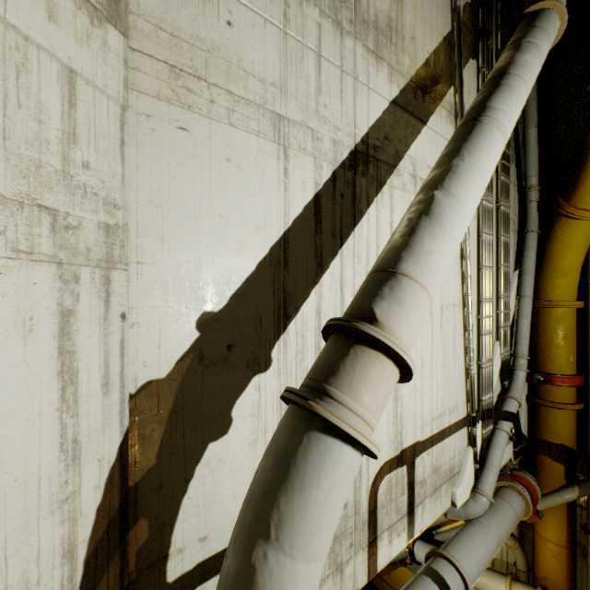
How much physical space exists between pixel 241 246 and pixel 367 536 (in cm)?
374

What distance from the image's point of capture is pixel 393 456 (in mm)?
3887

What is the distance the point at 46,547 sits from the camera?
1.54m

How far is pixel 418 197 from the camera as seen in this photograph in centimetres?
245

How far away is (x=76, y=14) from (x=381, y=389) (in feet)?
9.05

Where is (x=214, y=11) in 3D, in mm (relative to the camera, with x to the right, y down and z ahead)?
(-654, -2299, 2393)

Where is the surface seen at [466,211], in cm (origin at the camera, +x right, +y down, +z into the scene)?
(136, -66, 233)

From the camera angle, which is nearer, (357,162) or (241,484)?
(241,484)

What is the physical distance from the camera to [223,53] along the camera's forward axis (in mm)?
2441

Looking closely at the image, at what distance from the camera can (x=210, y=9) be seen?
7.79 ft

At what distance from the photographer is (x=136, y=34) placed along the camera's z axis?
2051mm

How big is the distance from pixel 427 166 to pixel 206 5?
3407 millimetres

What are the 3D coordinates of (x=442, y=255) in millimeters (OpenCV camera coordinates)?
(1054, -279, 2102)

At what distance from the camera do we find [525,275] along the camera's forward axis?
6371mm

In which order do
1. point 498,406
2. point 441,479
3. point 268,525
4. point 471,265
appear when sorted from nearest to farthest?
point 268,525, point 441,479, point 471,265, point 498,406

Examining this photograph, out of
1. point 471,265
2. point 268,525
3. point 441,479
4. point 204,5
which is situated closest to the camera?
point 268,525

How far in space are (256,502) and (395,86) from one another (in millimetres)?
4788

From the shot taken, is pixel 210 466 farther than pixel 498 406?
No

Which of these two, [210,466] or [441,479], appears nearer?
[210,466]

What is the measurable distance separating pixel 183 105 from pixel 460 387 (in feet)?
18.2

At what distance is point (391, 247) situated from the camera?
7.18 feet

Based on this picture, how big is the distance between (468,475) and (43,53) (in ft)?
23.1

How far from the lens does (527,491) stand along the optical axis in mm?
5609
